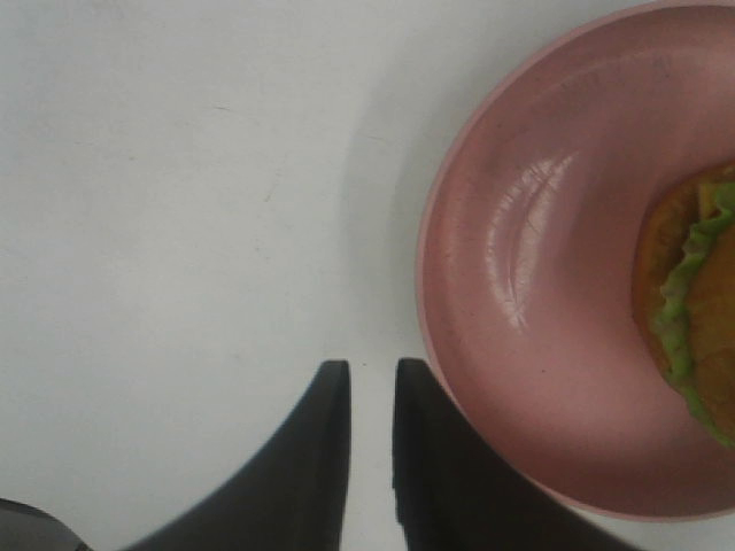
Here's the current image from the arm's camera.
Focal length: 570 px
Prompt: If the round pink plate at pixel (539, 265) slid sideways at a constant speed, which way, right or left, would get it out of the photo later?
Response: Left

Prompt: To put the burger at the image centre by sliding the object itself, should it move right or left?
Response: Left

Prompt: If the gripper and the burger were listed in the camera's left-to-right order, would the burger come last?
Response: Yes

